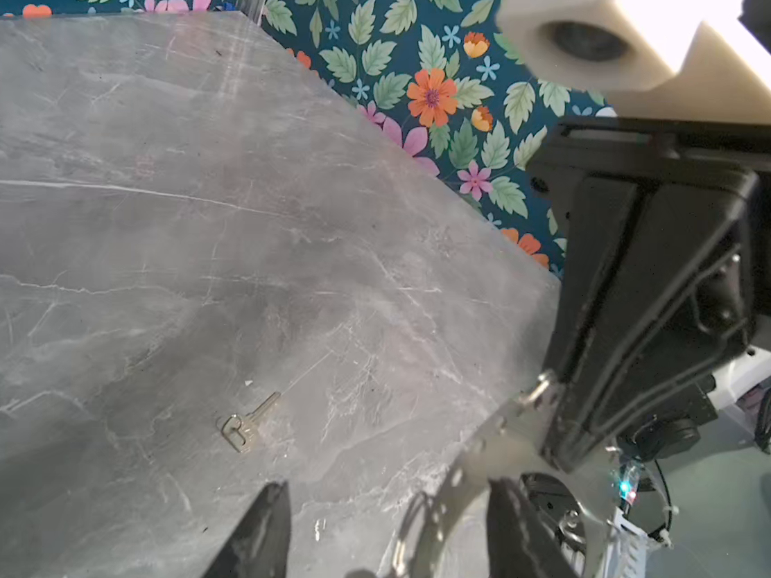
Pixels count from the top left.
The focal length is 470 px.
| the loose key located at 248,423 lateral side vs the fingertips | Left |
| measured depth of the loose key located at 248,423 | 13.6 inches |
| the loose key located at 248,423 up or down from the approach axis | Down |
